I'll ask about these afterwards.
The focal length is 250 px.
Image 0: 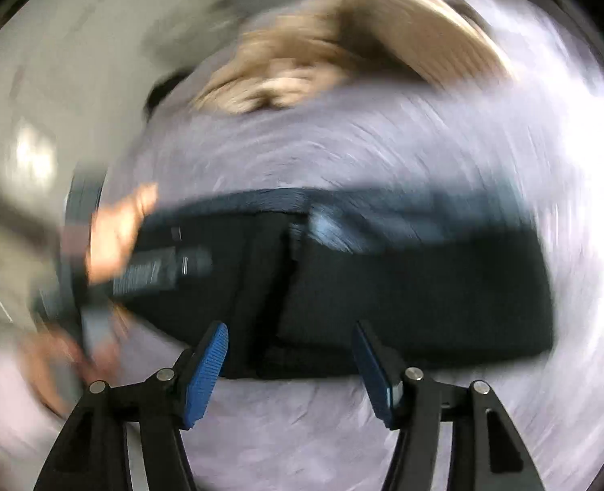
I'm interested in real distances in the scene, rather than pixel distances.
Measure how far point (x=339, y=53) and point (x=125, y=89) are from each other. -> It's about 71.3 inches.
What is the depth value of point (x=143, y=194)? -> I'd estimate 18.3 inches.
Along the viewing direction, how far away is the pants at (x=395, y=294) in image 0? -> Looks like 7.8 inches.
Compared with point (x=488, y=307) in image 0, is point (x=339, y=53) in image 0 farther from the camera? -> yes
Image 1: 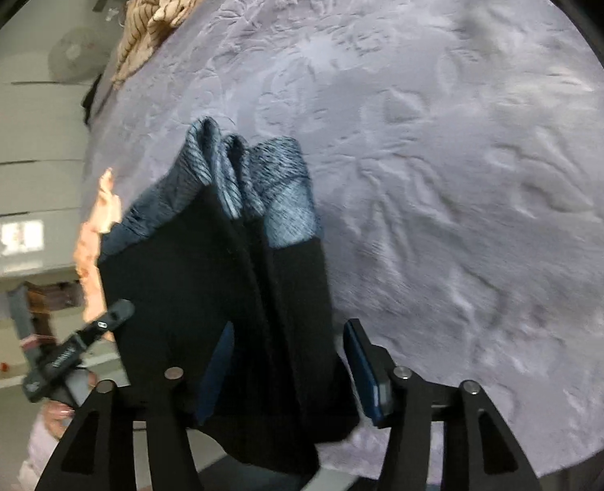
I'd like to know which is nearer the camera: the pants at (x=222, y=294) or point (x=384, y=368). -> Point (x=384, y=368) is nearer.
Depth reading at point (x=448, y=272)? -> The depth is 3.5 inches.
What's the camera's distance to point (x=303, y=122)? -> Approximately 5.7 inches.
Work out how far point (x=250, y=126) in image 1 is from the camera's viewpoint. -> 6.8 inches.
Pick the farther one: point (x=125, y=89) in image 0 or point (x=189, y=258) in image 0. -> I think point (x=125, y=89) in image 0.
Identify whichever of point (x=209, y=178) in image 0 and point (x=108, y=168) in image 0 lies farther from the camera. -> Looks like point (x=108, y=168) in image 0.
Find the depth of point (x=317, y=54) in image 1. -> I'd say 5.3 inches.
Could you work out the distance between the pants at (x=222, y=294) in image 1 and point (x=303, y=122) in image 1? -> Roughly 4.5 inches in a straight line.
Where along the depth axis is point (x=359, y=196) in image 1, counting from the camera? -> I'd estimate 4.5 inches.
